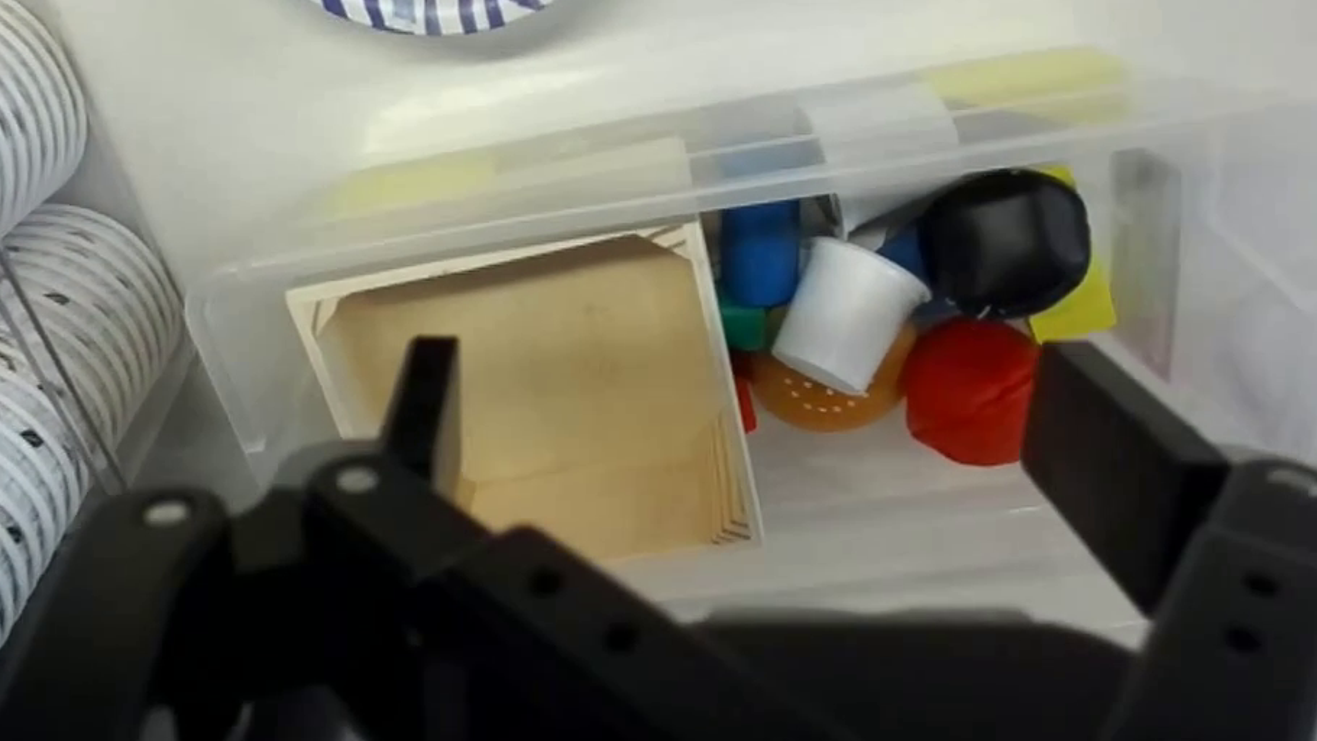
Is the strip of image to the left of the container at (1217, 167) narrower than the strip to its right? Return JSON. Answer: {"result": "no"}
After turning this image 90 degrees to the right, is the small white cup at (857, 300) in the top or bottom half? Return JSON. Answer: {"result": "bottom"}
